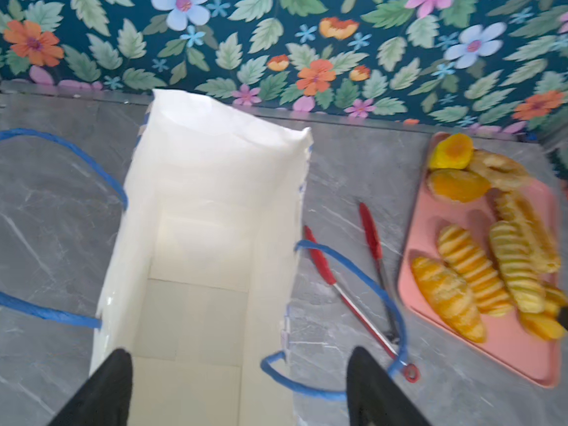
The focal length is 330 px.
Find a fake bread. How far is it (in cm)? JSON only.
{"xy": [446, 290], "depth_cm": 50.3}
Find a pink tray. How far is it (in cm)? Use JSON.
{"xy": [532, 356], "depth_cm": 51.9}
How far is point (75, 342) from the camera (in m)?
0.434
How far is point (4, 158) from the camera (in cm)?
53.1
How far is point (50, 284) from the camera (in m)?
0.460
